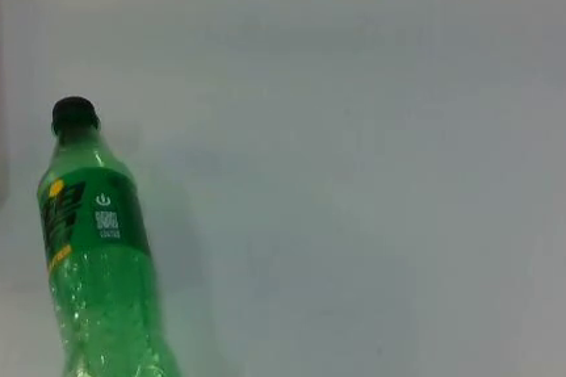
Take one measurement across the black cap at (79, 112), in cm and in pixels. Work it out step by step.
Physical span ≈ 2.8 cm
Edge pixels: (52, 116), (95, 110)
Apparent span = √((95 − 52)² + (116 − 110)²) = 43 px
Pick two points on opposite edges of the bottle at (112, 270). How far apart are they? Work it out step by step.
Physical span ≈ 5.8 cm
Edge pixels: (49, 278), (153, 266)
Apparent span = √((153 − 49)² + (278 − 266)²) = 105 px
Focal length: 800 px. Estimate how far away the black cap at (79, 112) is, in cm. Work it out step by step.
Depth = focal length × physical span ÷ apparent span = 800 × 2.8 ÷ 43 = 52.1 cm
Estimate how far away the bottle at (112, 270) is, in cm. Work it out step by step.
Depth = focal length × physical span ÷ apparent span = 800 × 5.8 ÷ 105 = 44.2 cm
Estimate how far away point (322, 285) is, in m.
0.503
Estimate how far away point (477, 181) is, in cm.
55.3
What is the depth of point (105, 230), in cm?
45.5
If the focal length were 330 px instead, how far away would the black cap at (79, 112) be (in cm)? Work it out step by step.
Depth = focal length × physical span ÷ apparent span = 330 × 2.8 ÷ 43 = 21.5 cm
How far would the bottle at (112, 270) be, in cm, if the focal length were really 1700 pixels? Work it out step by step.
Depth = focal length × physical span ÷ apparent span = 1700 × 5.8 ÷ 105 = 93.9 cm
